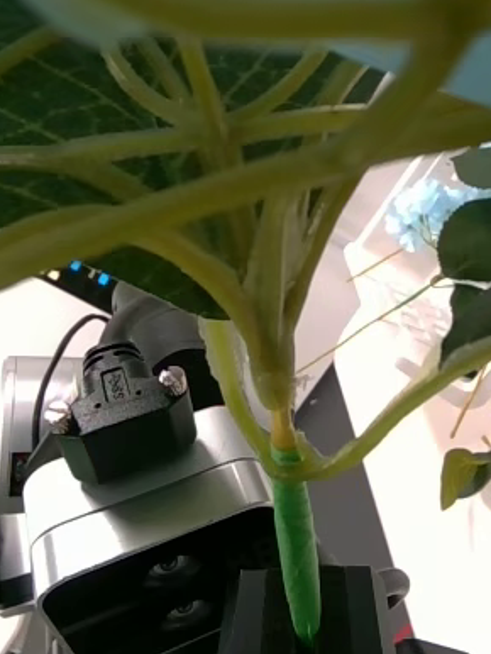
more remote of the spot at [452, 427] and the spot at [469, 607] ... the spot at [452, 427]
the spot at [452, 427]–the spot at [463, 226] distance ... 209 millimetres
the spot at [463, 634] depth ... 562 millimetres
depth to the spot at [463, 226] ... 618 millimetres
